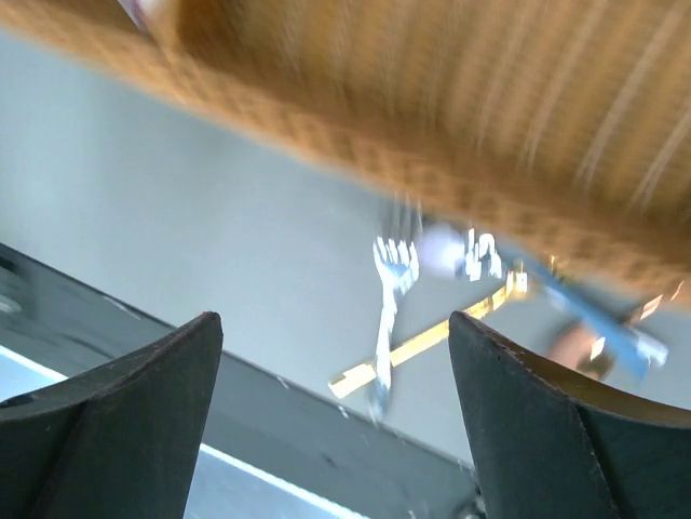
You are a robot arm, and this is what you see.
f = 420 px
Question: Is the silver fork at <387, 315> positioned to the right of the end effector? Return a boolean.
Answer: True

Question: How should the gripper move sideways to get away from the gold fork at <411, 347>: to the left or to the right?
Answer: left

